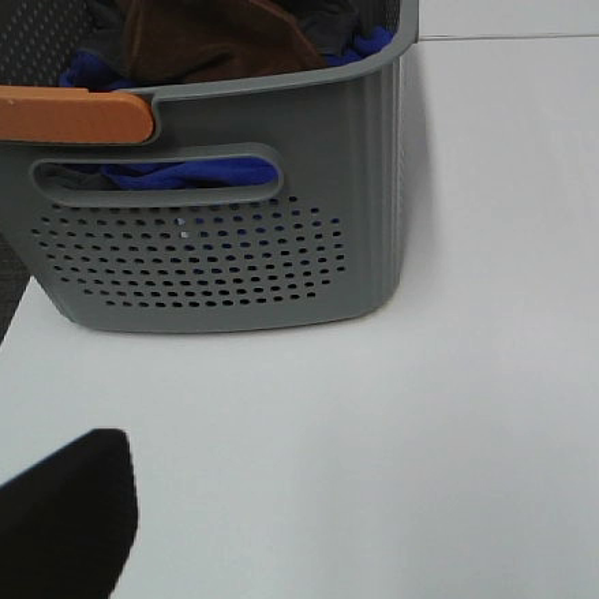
Would it be wrong to say the orange handle at (57, 115) is in the right half of the picture?

yes

Suppose you trimmed away the left half of the picture. Would most of the orange handle at (57, 115) remain?

no

